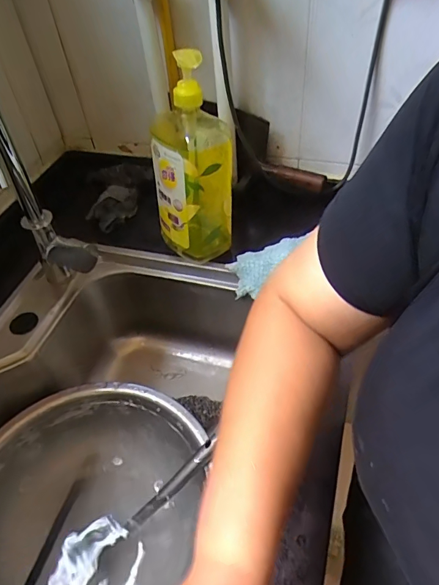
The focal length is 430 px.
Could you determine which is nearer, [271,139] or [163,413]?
[163,413]

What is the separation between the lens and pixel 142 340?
75.5cm

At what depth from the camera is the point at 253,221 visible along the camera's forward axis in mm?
779

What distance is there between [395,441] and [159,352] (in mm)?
570

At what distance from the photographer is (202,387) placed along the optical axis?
737 mm

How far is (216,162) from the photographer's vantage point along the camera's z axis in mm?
565

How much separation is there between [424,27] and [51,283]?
2.029 ft

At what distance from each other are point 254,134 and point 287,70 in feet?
0.334

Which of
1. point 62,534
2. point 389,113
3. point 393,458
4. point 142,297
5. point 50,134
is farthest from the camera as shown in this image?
point 50,134

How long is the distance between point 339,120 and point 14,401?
0.619 m

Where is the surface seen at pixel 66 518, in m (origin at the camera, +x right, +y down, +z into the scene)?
(-0.199, 0.293, 0.559)

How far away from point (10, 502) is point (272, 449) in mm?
462

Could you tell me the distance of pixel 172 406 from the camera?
601 millimetres

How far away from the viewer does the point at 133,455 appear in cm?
62.5

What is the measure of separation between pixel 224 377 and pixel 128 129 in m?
0.600

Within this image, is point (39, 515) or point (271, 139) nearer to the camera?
point (39, 515)

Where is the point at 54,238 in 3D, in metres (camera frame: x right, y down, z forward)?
(-0.237, -0.078, 0.621)

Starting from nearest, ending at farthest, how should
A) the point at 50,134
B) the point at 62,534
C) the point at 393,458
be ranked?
1. the point at 393,458
2. the point at 62,534
3. the point at 50,134

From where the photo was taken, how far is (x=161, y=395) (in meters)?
0.615

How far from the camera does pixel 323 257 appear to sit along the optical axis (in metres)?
0.315

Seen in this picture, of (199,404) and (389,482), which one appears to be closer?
(389,482)

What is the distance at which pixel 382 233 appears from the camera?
0.261m

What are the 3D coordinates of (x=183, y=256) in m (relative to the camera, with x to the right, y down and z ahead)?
(-0.056, -0.057, 0.670)
